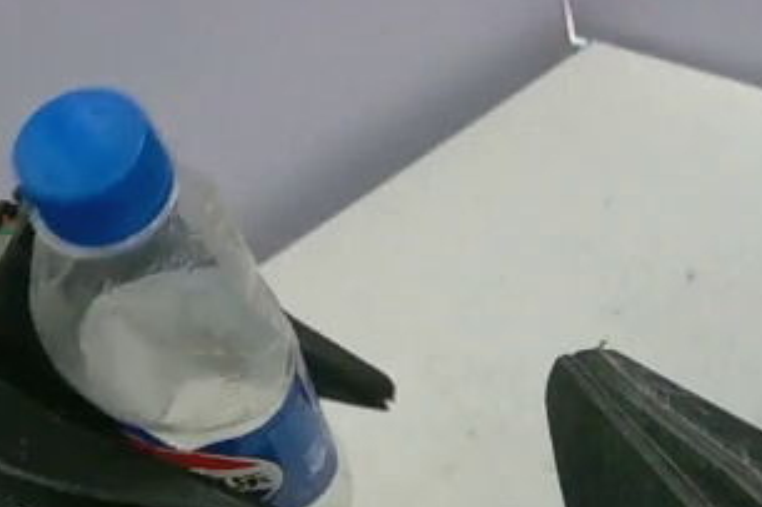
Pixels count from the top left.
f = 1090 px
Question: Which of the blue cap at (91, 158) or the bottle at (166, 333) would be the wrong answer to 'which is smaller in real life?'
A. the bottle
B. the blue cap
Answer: A

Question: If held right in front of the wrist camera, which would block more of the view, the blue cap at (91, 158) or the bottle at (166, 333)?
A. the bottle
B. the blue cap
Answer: A

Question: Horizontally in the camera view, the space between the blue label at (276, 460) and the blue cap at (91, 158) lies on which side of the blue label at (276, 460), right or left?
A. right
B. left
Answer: B

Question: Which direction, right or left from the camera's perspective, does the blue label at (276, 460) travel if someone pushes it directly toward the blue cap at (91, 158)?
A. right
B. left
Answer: B

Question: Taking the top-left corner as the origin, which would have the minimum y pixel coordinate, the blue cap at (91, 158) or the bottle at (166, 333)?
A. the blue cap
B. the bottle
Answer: A

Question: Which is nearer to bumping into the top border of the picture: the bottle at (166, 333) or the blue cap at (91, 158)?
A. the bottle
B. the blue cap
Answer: B

